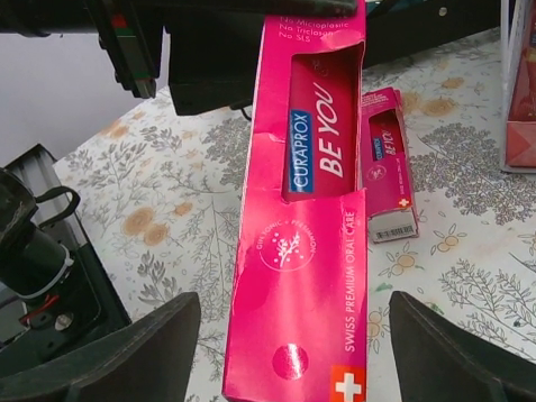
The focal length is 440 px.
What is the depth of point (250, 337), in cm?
11.0
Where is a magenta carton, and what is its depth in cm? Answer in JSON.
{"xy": [298, 317], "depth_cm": 11.2}
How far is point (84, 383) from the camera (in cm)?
7.3
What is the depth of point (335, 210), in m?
0.125
